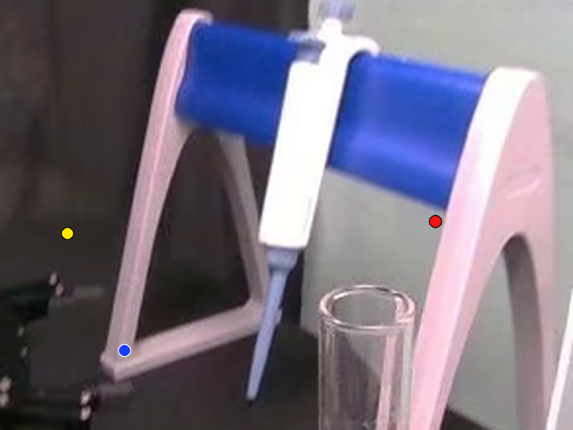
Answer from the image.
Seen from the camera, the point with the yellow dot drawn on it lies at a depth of 87.0 cm.
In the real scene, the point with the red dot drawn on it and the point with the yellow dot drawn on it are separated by 42.9 cm, point to point.
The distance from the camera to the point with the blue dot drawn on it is 60.8 cm.
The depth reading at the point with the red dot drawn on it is 92.7 cm.
